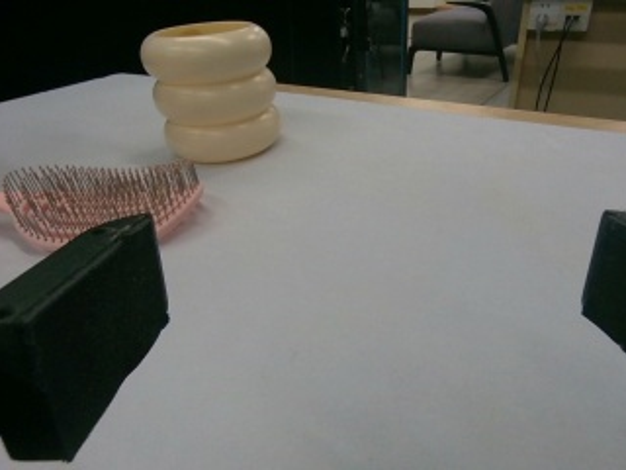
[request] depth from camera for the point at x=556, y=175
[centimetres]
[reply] Its depth is about 29.3 cm.
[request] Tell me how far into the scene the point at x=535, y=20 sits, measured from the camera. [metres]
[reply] Approximately 1.310 m.
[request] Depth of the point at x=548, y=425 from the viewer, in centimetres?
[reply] Somewhere near 14.0 cm.
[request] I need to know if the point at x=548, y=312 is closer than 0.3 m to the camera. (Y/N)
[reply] Y
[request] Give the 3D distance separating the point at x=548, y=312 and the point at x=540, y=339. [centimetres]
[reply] Straight line: 1.9 cm.
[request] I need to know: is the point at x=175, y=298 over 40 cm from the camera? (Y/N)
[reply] N
